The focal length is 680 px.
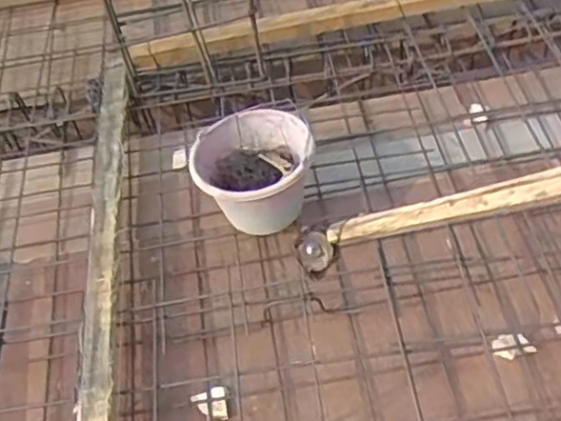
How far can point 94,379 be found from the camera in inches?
47.25

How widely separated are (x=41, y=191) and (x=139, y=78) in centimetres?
39.6

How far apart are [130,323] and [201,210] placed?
13.63 inches

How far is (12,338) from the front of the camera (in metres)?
1.357

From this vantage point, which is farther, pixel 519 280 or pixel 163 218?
pixel 163 218

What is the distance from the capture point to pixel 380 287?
4.555 feet

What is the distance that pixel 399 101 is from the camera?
5.911ft

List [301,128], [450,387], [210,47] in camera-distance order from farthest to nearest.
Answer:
[210,47], [301,128], [450,387]

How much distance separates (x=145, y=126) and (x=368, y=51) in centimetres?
64.8

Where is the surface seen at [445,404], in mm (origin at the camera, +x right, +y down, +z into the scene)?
(305, 359, 1234)

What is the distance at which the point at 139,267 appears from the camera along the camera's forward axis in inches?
58.69

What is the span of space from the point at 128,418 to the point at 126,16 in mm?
1215

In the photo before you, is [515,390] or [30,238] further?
[30,238]

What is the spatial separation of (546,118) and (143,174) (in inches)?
39.93

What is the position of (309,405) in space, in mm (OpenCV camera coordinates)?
(55, 372, 1274)

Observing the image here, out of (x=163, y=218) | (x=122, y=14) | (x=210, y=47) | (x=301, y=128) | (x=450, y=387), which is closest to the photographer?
(x=450, y=387)

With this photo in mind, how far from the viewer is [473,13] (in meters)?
1.973

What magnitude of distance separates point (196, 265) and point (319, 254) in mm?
623

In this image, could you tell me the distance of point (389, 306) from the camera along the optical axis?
4.552ft

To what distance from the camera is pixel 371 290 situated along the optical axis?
1.389 metres

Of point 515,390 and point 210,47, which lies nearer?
point 515,390

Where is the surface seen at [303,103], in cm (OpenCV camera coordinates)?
(6.2, -28.5, 182.3)

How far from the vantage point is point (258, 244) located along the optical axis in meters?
1.528
